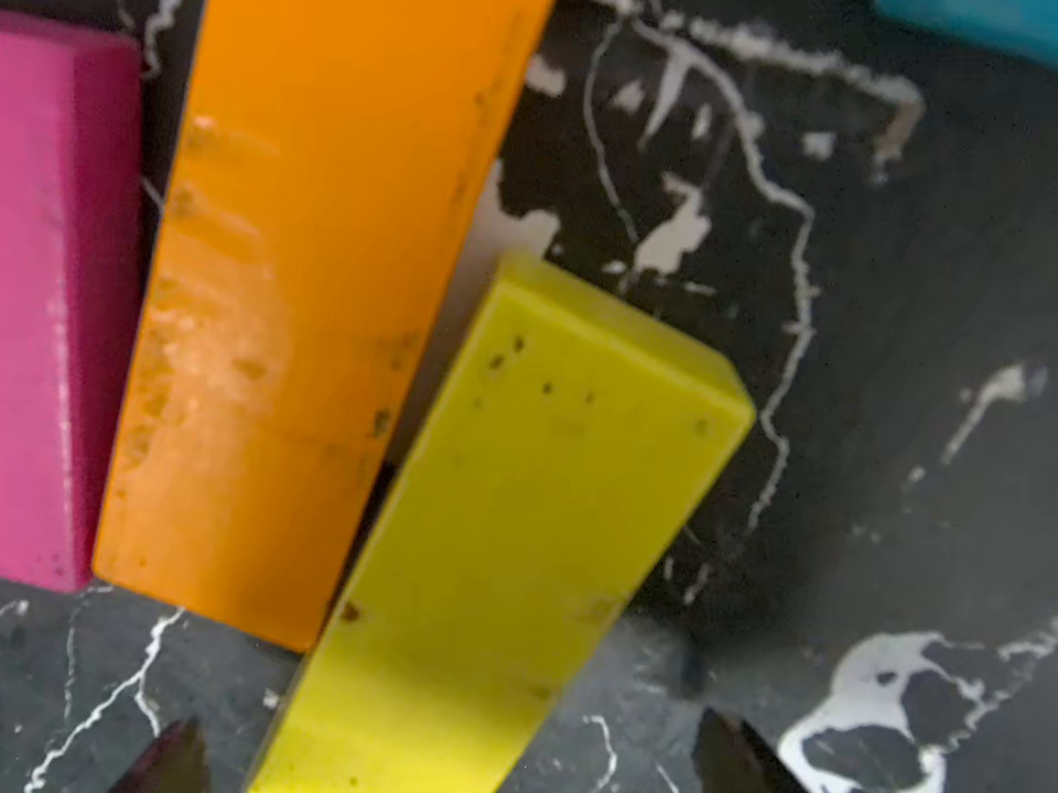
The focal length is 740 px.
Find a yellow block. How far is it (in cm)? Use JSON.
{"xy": [583, 431], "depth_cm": 7.5}
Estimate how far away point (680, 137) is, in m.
0.078
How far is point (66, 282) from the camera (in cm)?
7.5
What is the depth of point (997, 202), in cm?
7.7
